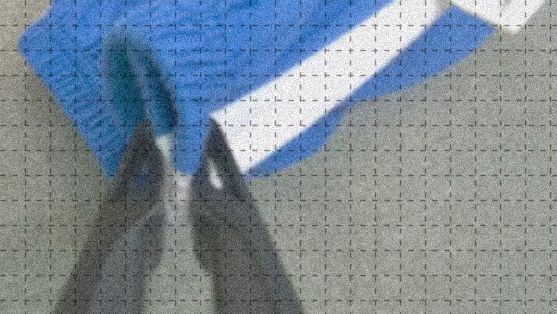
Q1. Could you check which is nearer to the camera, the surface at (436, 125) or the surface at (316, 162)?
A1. surface at (316, 162)

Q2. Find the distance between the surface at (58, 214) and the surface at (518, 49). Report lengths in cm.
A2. 26

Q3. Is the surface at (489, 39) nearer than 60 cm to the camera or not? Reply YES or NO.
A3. YES

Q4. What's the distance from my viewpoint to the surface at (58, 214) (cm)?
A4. 17

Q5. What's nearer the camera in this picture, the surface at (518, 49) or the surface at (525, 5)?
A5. surface at (525, 5)

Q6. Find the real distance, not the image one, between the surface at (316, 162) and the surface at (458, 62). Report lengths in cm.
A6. 11

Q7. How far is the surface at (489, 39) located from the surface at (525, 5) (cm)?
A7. 16

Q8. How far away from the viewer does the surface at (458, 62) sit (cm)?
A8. 27

